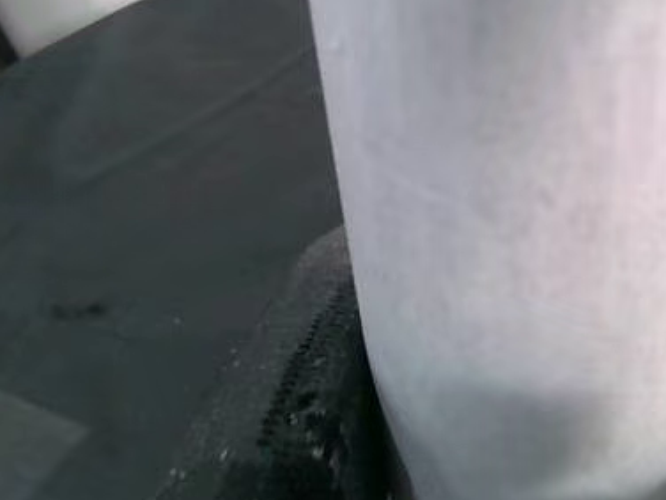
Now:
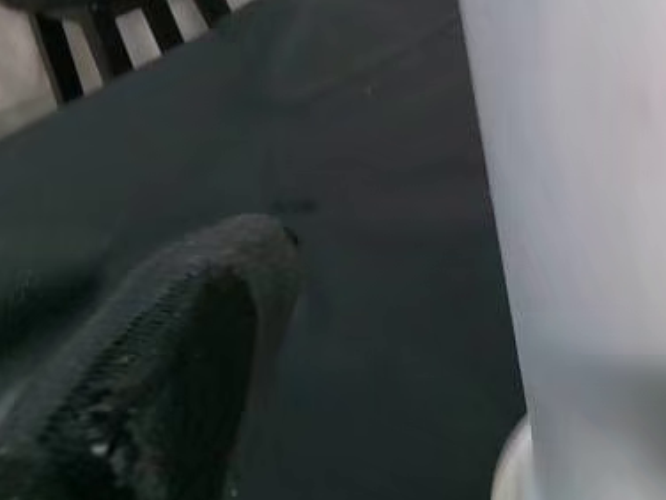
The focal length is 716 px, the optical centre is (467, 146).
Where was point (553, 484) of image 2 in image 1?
out of view
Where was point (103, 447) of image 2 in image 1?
on the gripper
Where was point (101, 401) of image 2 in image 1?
on the gripper
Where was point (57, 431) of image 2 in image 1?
on the gripper
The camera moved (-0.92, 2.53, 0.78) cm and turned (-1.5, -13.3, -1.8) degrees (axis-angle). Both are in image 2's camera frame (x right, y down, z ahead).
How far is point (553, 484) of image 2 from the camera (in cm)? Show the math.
Match in image 1: out of view, so can't triangulate
Estimated depth ≈ 9.9 cm
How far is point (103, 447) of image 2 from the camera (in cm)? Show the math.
Match in image 1: it moves with the camera, so can't triangulate
Estimated depth ≈ 6.0 cm
